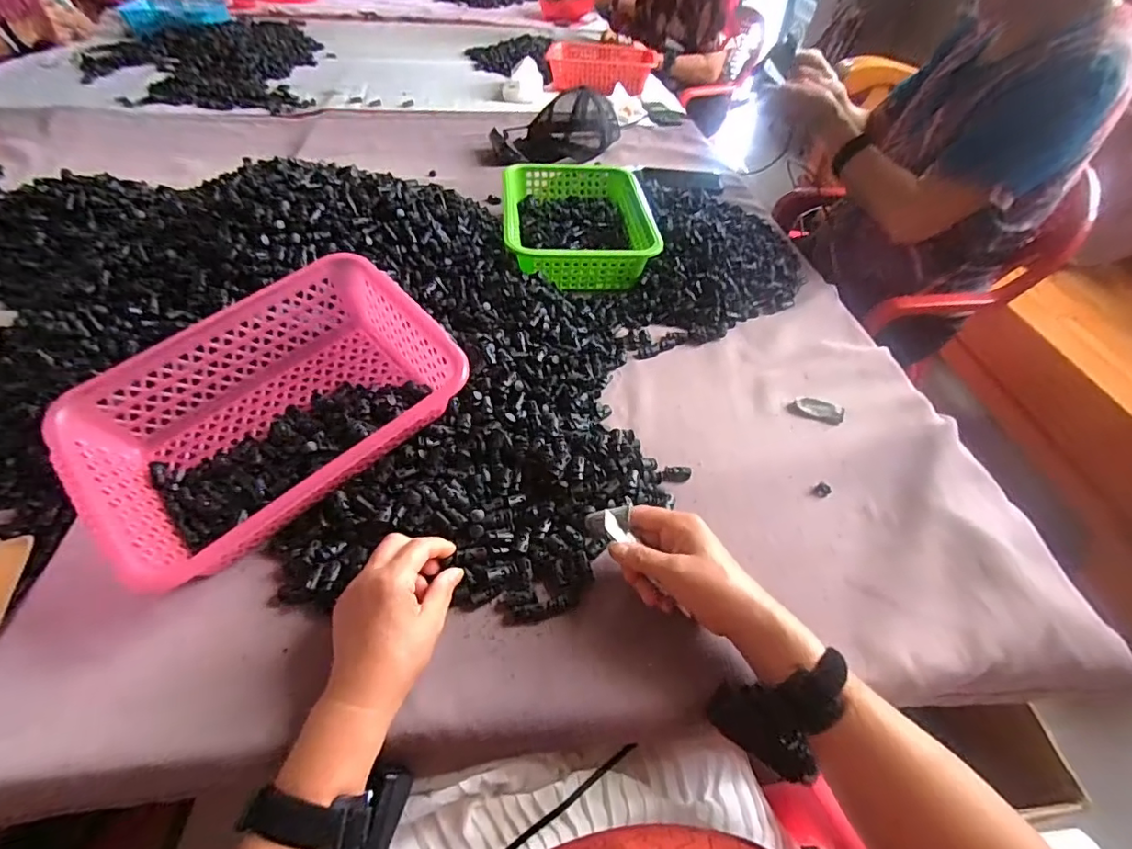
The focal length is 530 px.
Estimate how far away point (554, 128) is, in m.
1.10
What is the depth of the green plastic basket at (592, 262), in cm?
85.9
